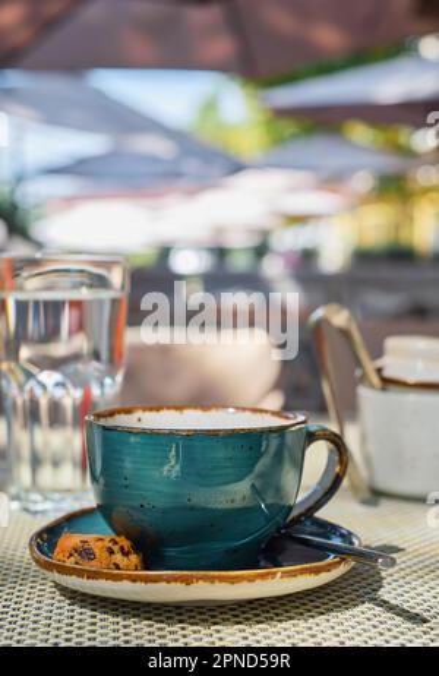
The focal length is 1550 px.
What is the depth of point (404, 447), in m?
0.964
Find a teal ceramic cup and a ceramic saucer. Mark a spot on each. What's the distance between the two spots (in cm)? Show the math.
Teal ceramic cup: pixel (204, 480), depth ≈ 73.3 cm
Ceramic saucer: pixel (193, 584), depth ≈ 67.9 cm
Offset across the image ≈ 4.1 cm
Depth offset = 73.3 - 67.9 = 5.4 cm
Straight-line distance = √(offset across the image² + depth offset²) = √(4.1² + 5.4²) = 6.8 cm
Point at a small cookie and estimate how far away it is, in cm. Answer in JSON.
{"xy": [98, 552], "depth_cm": 73.0}
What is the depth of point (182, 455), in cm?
73.0
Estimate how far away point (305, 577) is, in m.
0.701
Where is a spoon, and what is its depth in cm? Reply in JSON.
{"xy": [346, 550], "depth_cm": 74.6}
